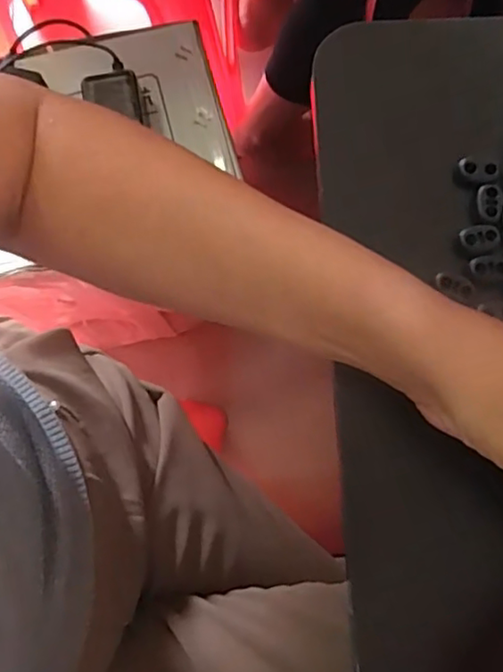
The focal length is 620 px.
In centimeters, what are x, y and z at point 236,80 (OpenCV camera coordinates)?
(-2.4, -42.5, 101.0)

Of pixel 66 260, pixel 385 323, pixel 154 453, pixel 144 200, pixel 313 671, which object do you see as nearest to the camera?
pixel 385 323

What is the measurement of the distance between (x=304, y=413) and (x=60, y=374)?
74.5 cm

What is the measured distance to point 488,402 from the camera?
0.225 metres

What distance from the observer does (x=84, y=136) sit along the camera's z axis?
0.878 ft

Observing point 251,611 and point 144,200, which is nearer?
point 144,200

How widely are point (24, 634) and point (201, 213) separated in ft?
0.693

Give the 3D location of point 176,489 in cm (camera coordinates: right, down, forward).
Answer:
(-5.3, 10.9, 45.1)

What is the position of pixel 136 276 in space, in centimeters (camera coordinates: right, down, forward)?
(-5.1, -2.7, 27.8)

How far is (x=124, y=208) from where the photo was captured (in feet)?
0.856

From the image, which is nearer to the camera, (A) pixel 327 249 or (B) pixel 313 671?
(A) pixel 327 249

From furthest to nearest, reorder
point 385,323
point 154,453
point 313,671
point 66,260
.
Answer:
point 154,453 > point 313,671 > point 66,260 > point 385,323

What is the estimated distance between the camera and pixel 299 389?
112.9 cm

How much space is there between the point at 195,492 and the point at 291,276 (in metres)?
0.254

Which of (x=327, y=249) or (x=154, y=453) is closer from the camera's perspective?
(x=327, y=249)

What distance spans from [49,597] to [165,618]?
0.127 metres

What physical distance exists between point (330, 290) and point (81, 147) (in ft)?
0.404

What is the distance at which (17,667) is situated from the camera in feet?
0.985

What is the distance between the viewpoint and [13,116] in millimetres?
265

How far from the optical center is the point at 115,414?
0.452 metres

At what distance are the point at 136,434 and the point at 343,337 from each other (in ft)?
0.804

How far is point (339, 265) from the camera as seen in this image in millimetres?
247

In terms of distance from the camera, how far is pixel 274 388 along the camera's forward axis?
3.737 feet
